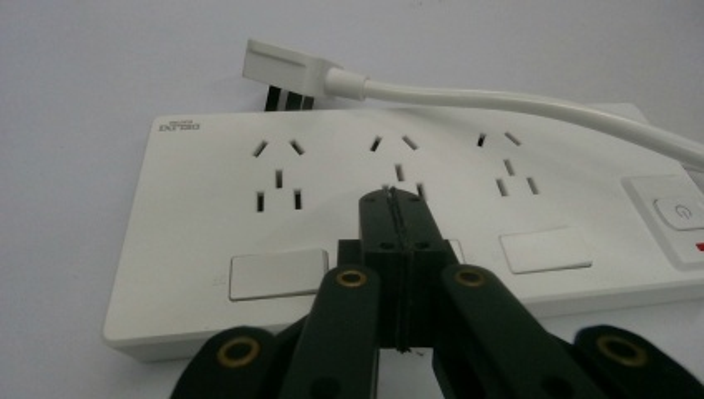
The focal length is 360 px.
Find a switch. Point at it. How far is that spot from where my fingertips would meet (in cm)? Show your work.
Where the fingertips would meet: pixel (382, 223), depth ~ 11.4 cm
Switch: pixel (284, 275), depth ~ 10.9 cm
Forward = object depth - fingertip depth = 10.9 - 11.4 = -0.5 cm
Right of the fingertips ~ -3.0 cm
Down from the fingertips ~ 1.5 cm
Straight-line distance = sqrt(forward**2 + right**2 + down**2) = sqrt((-0.5)**2 + (-3.0)**2 + 1.5**2) = 3.4 cm
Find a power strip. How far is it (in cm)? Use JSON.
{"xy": [568, 210], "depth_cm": 13.1}
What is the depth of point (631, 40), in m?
0.238
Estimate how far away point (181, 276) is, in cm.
10.8
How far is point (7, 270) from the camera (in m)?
0.129
